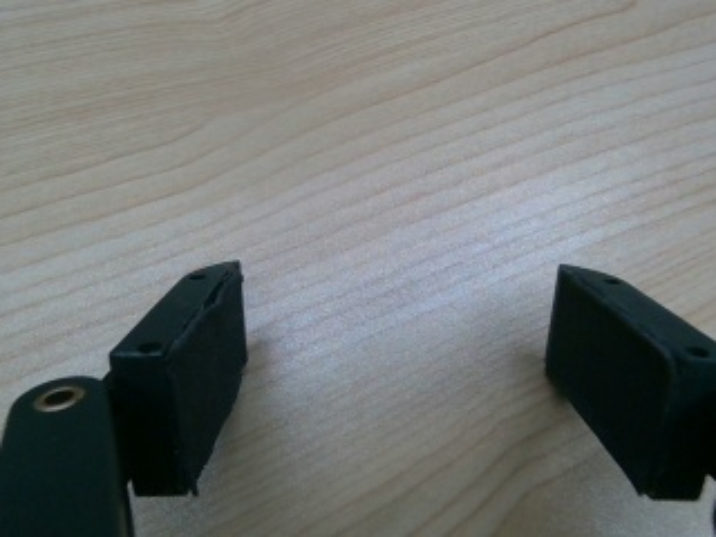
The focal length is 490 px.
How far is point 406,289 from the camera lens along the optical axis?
11.5 cm

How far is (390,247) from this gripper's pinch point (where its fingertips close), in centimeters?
1.5

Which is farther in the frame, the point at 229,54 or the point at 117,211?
the point at 229,54

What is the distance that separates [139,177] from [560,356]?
0.113 meters

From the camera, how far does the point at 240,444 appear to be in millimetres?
97

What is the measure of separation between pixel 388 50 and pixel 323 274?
0.282 feet

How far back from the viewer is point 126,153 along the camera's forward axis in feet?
0.445

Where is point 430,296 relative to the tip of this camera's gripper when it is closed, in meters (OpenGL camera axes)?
(0.009, 0.001, -0.001)

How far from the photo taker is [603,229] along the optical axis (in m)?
0.125

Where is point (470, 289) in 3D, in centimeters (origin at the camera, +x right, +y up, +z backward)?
(2.7, -0.5, -11.5)

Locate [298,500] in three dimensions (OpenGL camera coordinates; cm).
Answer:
(-1.1, -4.4, -9.2)

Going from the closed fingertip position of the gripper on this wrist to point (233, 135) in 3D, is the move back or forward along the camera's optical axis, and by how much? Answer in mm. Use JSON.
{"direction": "forward", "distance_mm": 26}

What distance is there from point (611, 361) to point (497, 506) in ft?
0.123

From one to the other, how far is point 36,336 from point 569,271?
0.372 feet

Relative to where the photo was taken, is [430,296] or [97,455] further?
[430,296]

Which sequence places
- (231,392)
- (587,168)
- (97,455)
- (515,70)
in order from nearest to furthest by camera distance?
(97,455) → (231,392) → (587,168) → (515,70)

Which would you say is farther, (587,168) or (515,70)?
(515,70)

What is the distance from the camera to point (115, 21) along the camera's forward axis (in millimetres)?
166

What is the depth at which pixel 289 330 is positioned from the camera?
11.0cm

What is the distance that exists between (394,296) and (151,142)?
0.083m

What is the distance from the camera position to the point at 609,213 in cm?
12.7

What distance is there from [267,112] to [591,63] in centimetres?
10.5

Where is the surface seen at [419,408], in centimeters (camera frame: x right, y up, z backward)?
(1.3, -2.9, -10.2)

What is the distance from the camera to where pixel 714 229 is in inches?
4.92

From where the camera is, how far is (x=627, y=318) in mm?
73

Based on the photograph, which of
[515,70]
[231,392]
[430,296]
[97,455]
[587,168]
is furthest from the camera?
[515,70]

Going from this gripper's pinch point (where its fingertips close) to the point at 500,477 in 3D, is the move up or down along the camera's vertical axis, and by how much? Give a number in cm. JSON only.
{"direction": "down", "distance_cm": 3.3}
